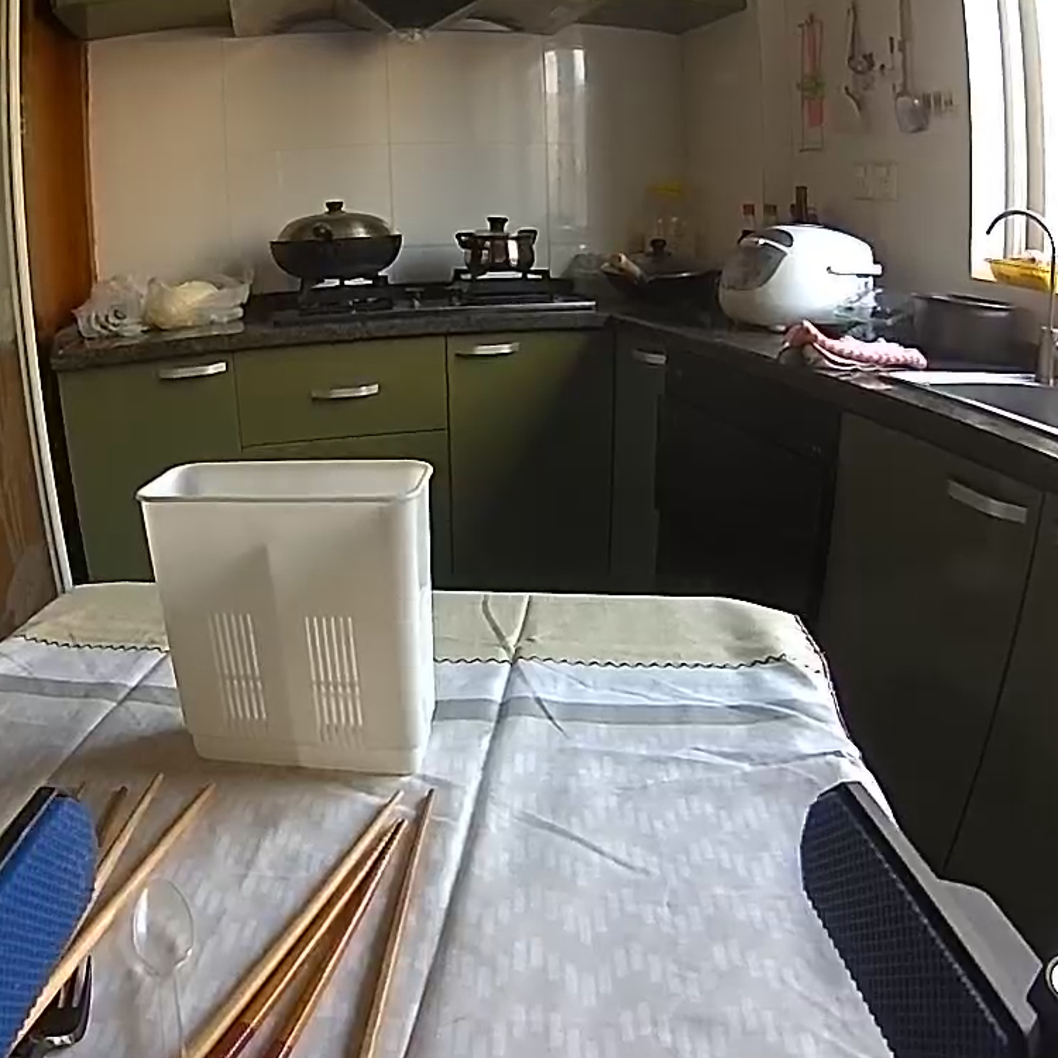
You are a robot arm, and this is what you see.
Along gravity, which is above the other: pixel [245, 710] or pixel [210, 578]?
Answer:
pixel [210, 578]
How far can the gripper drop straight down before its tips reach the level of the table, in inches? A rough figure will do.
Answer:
8 inches
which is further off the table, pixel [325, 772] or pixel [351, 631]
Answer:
pixel [351, 631]
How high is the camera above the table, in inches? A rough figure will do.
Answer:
11 inches
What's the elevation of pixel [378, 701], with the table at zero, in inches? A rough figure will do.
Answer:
2 inches
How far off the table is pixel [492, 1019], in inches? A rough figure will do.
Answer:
0 inches
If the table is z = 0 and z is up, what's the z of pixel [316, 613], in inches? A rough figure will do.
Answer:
4 inches
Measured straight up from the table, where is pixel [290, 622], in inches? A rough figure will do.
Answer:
4 inches
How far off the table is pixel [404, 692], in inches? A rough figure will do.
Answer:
2 inches
